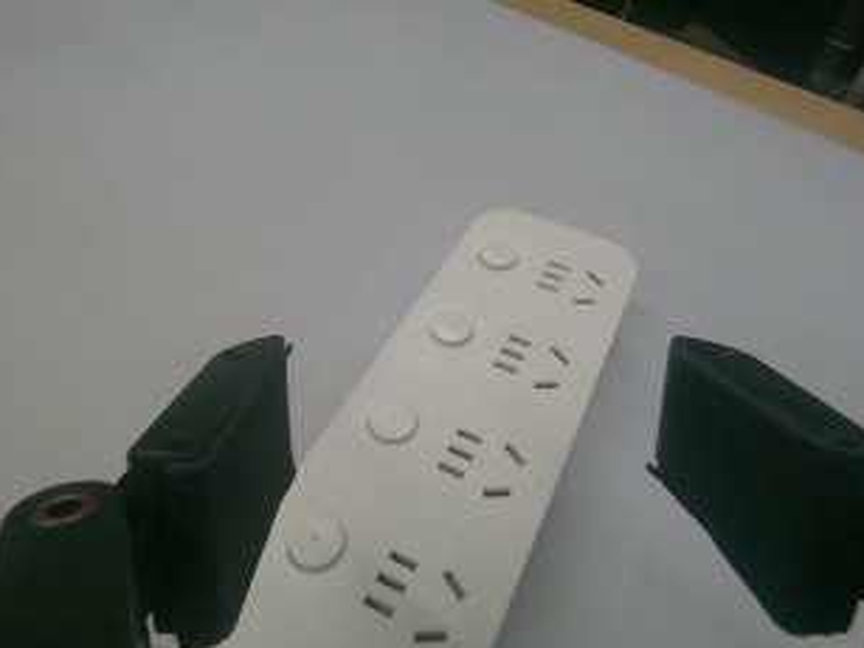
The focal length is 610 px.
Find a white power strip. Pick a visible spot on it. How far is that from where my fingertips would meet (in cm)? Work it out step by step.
Where the fingertips would meet: pixel (455, 373), depth: about 11.2 cm
White power strip: pixel (415, 508), depth: about 16.5 cm
Forward = object depth - fingertip depth = 16.5 - 11.2 = 5.3 cm
Right of the fingertips: about -0.7 cm
Down from the fingertips: about 3.9 cm
Total distance = sqrt(forward^2 + right^2 + down^2) = sqrt(5.3^2 + (-0.7)^2 + 3.9^2) = 6.6 cm
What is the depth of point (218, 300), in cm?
25.6
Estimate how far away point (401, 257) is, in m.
0.279
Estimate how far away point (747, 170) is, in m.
0.343
